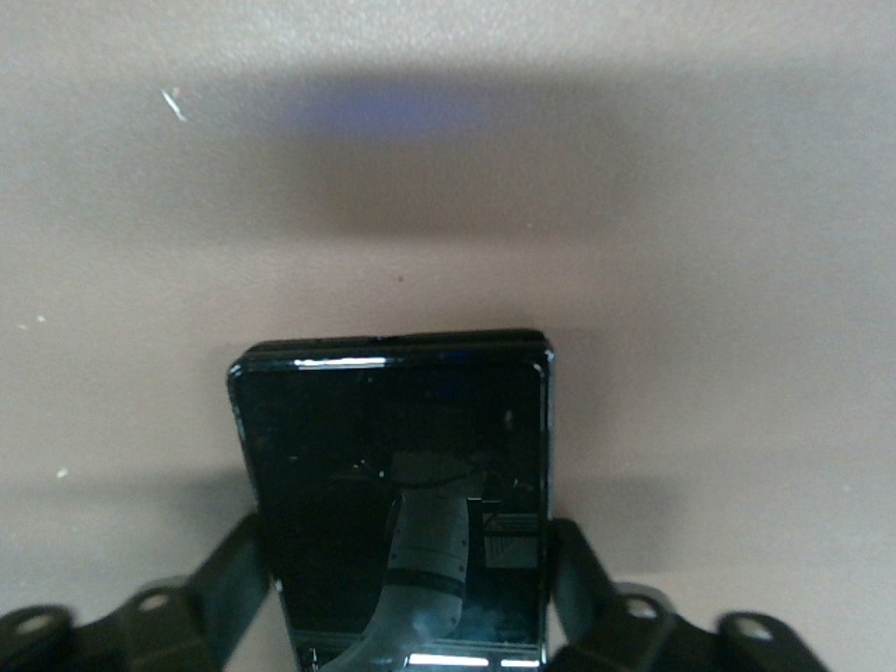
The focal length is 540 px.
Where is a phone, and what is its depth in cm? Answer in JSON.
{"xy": [396, 451], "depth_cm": 12.3}
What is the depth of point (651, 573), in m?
0.15
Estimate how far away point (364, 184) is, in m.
0.11
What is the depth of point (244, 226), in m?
0.11
